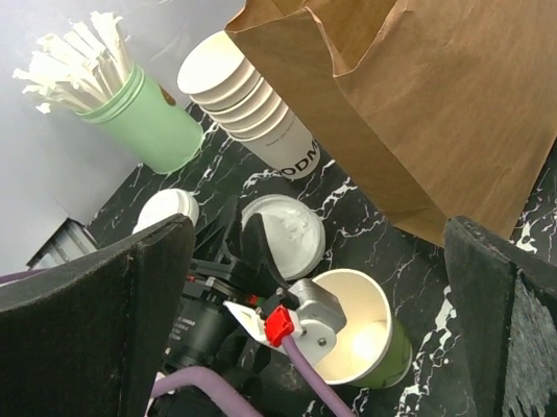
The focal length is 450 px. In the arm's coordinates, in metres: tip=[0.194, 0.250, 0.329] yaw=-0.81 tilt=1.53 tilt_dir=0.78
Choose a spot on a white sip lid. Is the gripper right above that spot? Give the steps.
White sip lid: pixel (293, 224)
Going straight down, the gripper lands at: (485, 399)
Gap right in the picture ~ -0.168 m
Gap up in the picture ~ 0.188 m
Picture right, in the arm's axes = (cos(yaw), sin(yaw)) = (cos(-0.81), sin(-0.81)) = (0.689, -0.724)
Picture up, in the arm's axes = (-sin(yaw), cos(yaw)) = (0.724, 0.689)
Move = gap right * picture right + gap up * picture up = -0.168 * (0.689, -0.724) + 0.188 * (0.724, 0.689) = (0.020, 0.251) m
Goal = tip + move = (0.194, 0.250) + (0.020, 0.251) = (0.214, 0.501) m
Length of the move = sqrt(0.020**2 + 0.251**2) = 0.252 m
Lined up (within 0.02 m)? 0.252 >= 0.02, so no
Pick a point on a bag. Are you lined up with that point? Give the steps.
Bag: pixel (413, 37)
Going straight down, the gripper lands at: (485, 399)
Gap right in the picture ~ 0.038 m (as if seen from straight overhead; perspective puts the point's pixel left of the landing spot)
Gap up in the picture ~ 0.110 m
Picture right, in the arm's axes = (cos(yaw), sin(yaw)) = (cos(-0.81), sin(-0.81)) = (0.689, -0.724)
Picture up, in the arm's axes = (-sin(yaw), cos(yaw)) = (0.724, 0.689)
Move = gap right * picture right + gap up * picture up = 0.038 * (0.689, -0.724) + 0.110 * (0.724, 0.689) = (0.106, 0.048) m
Goal = tip + move = (0.194, 0.250) + (0.106, 0.048) = (0.300, 0.298) m
Length of the move = sqrt(0.106**2 + 0.048**2) = 0.116 m
Lined up (within 0.02 m)? 0.116 >= 0.02, so no
